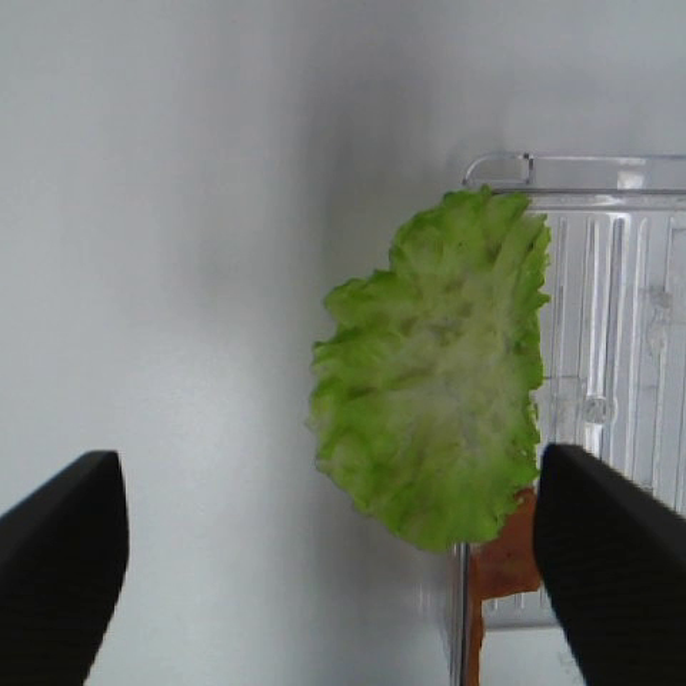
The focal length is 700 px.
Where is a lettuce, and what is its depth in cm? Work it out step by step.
Location: (428, 372)
Endpoints: (417, 547), (436, 206)
Size in the image = √((436 − 417)² + (547 − 206)²) = 342 px
Physical size ≈ 10.4 cm
Distance = focal length × physical size / size in the image = 700 × 10.4 / 342 = 21.3 cm
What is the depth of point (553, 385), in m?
0.28
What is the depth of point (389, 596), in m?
0.29
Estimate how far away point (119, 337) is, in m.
0.26
